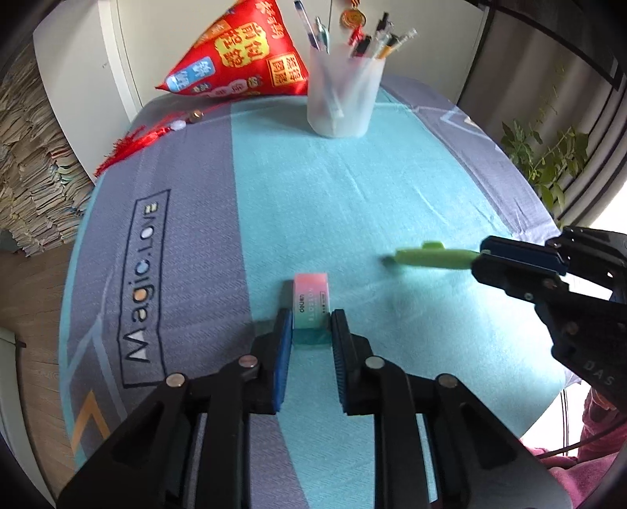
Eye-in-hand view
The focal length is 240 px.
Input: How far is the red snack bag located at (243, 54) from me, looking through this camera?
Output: about 19.8 centimetres
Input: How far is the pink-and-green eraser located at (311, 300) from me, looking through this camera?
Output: about 13.1 centimetres
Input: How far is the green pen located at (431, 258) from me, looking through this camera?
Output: about 13.7 centimetres
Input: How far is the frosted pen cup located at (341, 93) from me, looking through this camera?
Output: about 18.7 centimetres
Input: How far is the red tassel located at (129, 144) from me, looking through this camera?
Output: about 21.4 centimetres
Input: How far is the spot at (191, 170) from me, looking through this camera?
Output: about 19.7 centimetres
